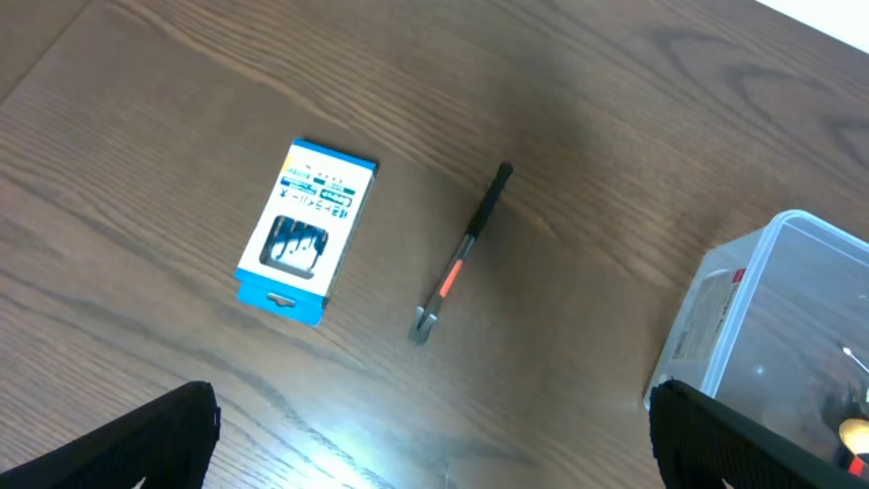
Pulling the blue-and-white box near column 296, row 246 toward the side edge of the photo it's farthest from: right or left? right
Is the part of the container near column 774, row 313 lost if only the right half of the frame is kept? no
